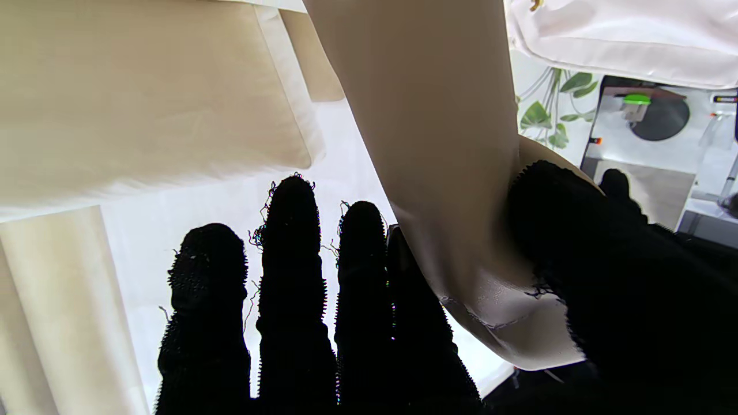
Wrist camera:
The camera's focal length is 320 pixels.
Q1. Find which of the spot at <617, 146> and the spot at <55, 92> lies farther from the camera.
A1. the spot at <617, 146>

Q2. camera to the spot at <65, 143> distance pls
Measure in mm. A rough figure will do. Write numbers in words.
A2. three hundred seventeen millimetres

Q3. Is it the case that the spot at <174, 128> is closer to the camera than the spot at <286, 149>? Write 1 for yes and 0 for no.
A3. 1

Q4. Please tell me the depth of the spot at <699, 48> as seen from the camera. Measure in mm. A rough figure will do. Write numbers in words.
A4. three hundred fifty-two millimetres

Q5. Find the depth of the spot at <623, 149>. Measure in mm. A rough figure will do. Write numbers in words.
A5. two thousand five hundred thirty-seven millimetres

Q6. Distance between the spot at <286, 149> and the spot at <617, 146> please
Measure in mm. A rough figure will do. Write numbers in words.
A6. three thousand eighty millimetres

